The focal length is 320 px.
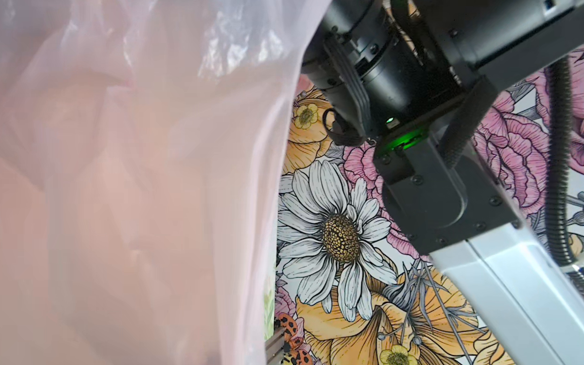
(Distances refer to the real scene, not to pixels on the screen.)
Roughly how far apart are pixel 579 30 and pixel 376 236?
60.0 cm

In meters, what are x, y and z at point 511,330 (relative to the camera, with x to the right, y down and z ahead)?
(0.150, 0.099, 0.268)

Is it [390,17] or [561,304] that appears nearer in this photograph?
[390,17]

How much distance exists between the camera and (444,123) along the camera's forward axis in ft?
0.721

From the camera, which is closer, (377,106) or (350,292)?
(377,106)

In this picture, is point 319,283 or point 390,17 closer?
point 390,17

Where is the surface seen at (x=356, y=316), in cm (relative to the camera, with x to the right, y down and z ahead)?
(13.3, 27.9, 75.5)

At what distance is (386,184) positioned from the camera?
0.234 meters

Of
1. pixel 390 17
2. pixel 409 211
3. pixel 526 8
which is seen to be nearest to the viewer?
pixel 526 8

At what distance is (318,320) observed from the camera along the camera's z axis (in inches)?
30.59

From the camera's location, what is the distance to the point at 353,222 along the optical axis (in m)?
0.778

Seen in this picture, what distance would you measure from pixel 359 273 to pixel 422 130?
1.932ft

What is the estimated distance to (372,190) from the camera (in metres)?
0.774

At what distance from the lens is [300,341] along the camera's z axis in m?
0.783

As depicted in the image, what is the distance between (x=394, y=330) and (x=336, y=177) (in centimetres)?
32.7

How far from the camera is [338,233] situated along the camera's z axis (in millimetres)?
785

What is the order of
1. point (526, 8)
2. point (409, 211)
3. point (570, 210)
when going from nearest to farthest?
point (526, 8) < point (409, 211) < point (570, 210)

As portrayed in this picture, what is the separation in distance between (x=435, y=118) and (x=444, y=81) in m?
0.031

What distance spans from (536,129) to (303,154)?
43.1 centimetres

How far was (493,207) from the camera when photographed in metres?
0.234

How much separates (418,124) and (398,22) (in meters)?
0.061

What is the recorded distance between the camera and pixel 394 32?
21.7 cm

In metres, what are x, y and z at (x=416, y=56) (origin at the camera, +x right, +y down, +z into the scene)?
(0.076, -0.075, 0.230)
